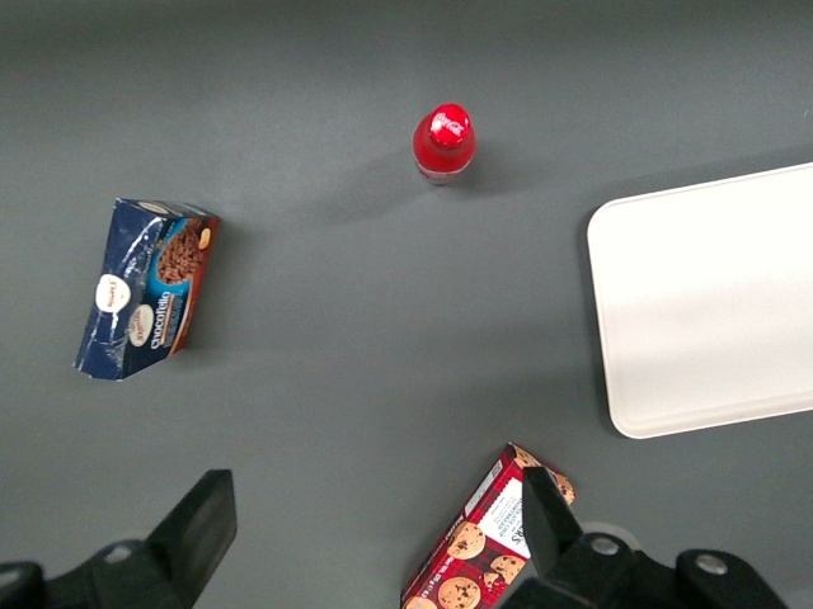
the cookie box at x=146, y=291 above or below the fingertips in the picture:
above
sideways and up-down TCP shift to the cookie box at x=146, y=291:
left by 19 cm, up by 3 cm
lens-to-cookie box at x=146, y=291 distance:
38 cm
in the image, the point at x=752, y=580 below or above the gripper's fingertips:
below
